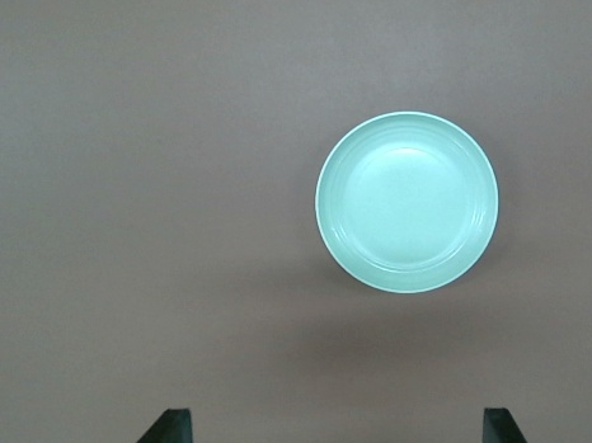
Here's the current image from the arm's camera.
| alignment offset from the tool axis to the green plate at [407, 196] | 51 mm right; 69 mm up |
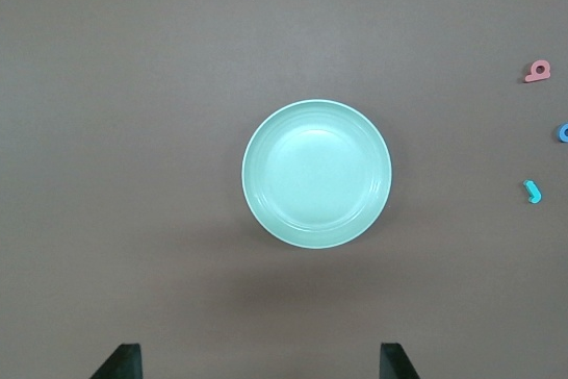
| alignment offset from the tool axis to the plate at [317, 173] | 51 mm right; 63 mm up |
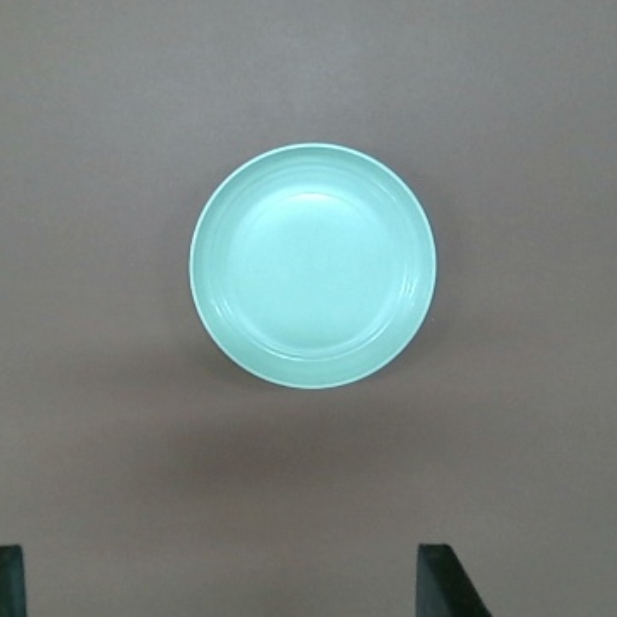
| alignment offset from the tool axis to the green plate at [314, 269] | 51 mm right; 59 mm up |
